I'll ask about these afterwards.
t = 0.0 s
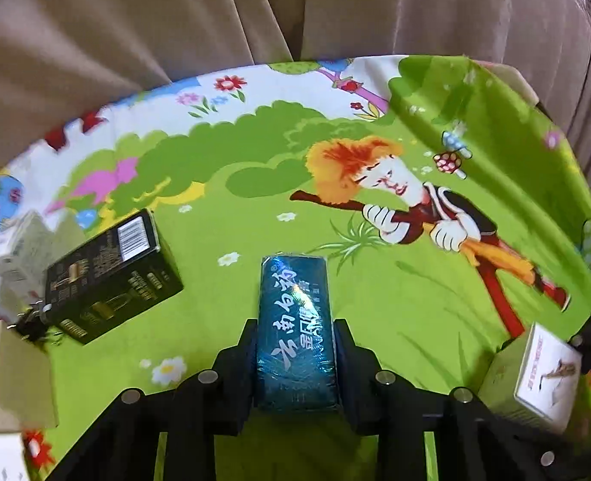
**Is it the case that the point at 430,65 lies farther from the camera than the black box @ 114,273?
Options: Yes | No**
Yes

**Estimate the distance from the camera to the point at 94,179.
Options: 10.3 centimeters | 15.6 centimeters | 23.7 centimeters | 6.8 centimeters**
23.7 centimeters

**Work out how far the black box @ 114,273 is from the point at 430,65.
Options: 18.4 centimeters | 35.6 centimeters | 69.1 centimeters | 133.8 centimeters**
35.6 centimeters

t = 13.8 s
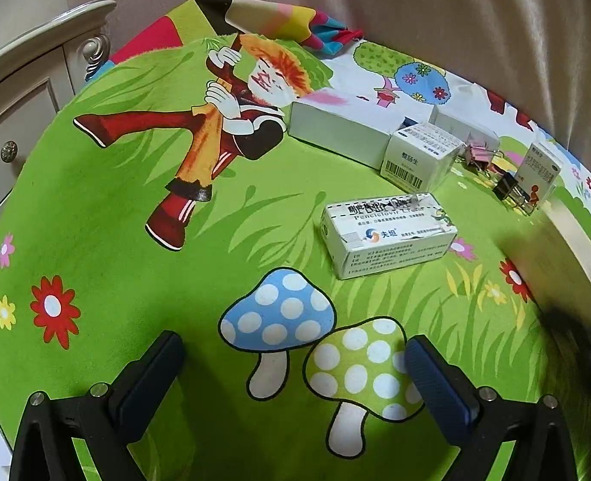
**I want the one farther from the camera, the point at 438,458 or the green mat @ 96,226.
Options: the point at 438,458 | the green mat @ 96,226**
the green mat @ 96,226

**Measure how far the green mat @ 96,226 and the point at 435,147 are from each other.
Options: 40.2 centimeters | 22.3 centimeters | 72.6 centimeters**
22.3 centimeters

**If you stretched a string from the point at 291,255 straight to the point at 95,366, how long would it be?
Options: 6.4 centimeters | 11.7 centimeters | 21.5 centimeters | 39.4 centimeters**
11.7 centimeters

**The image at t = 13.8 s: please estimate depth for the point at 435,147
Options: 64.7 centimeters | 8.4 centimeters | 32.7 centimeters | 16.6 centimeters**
16.6 centimeters

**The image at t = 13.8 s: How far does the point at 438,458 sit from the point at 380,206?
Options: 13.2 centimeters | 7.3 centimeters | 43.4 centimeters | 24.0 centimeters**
13.2 centimeters

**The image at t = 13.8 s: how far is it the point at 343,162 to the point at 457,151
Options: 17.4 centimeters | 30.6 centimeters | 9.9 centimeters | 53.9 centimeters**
9.9 centimeters

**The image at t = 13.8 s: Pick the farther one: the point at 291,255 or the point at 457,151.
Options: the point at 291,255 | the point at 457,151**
the point at 457,151

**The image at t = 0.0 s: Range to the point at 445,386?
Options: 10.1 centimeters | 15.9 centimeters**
10.1 centimeters

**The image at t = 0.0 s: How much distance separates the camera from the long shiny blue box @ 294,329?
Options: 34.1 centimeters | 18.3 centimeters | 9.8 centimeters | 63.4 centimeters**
9.8 centimeters

